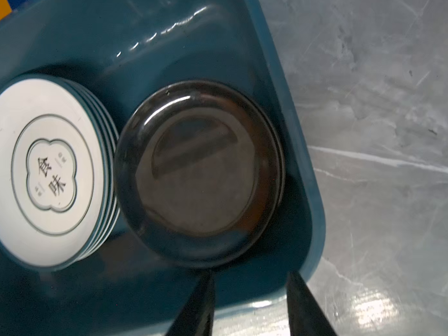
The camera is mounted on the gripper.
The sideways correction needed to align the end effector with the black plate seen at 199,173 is 4.4 cm to the left.
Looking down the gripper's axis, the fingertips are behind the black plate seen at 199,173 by 11.2 cm.
